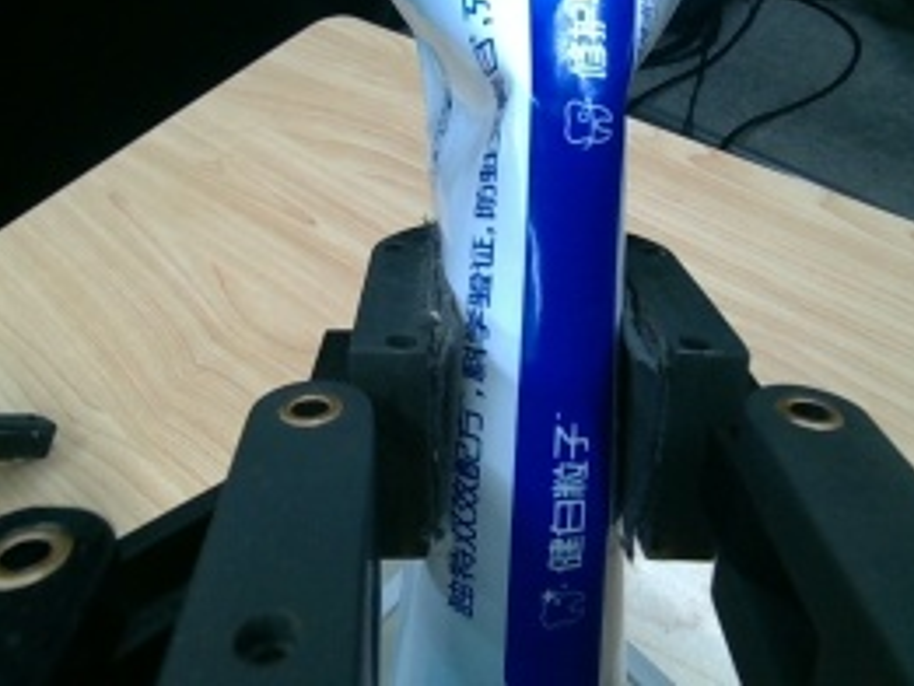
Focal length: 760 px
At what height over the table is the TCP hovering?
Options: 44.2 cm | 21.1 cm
21.1 cm
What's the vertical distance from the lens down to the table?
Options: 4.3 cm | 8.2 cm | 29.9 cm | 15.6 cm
29.9 cm
